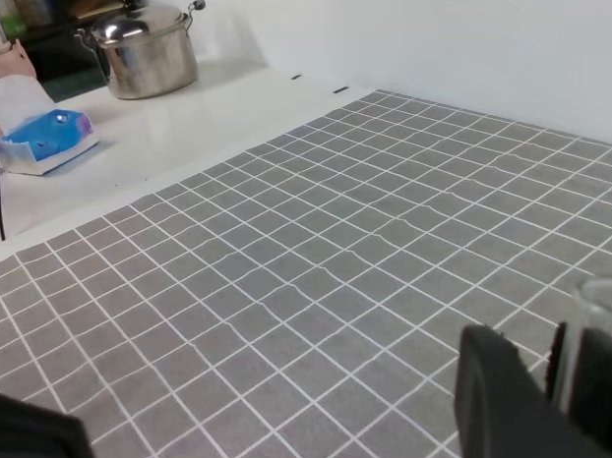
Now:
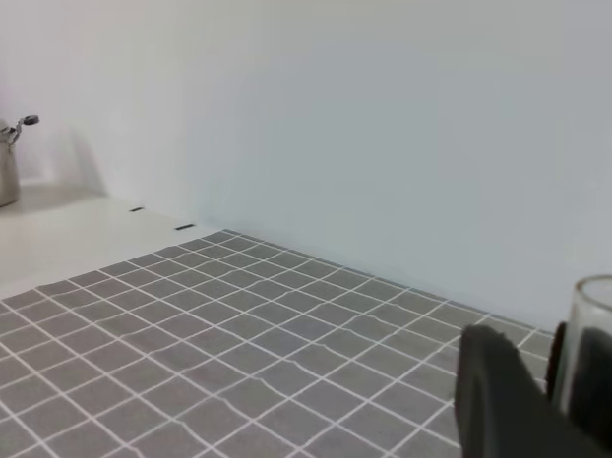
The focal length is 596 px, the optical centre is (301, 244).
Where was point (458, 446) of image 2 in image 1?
[580, 243]
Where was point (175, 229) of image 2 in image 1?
[333, 92]
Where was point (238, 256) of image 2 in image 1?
[393, 112]
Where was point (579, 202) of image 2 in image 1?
out of view
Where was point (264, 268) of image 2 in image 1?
[417, 122]
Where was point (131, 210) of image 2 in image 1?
[291, 78]
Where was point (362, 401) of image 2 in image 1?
[507, 217]
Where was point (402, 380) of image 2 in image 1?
[539, 202]
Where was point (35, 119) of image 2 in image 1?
[203, 4]
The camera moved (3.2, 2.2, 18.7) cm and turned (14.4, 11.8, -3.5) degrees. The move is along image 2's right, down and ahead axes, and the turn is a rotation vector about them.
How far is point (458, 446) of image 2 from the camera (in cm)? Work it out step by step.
Match in image 1: (580, 243)
Lens distortion: small
With the camera's turn undone = (580, 243) rotated by (-14.4, -11.8, 3.5) degrees = (443, 404)
Parallax in y = 404 - 446 = -42 px
Pixels from centre = 404 - 244 = 160 px
Depth = (focal length * move down - pixels from centre * move ahead) / parallax = (596 * 2.2 - 160 * 18.7) / (-42) = (1311.2 - 2992) / (-42) = -1680.8 / (-42) = 40.0 cm
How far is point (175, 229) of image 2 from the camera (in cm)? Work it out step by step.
Match in image 1: (333, 92)
Lens distortion: small
With the camera's turn undone = (333, 92) rotated by (-14.4, -11.8, 3.5) degrees = (214, 243)
Parallax in x = 214 - 175 = 39 px
Pixels from centre = 214 - 301 = -87 px
Depth = (focal length * move right - pixels from centre * move ahead) / parallax = (596 * 3.2 - (-87) * 18.7) / 39 = (1907.2 - (-1626.9)) / 39 = 3534.1 / 39 = 90.6 cm
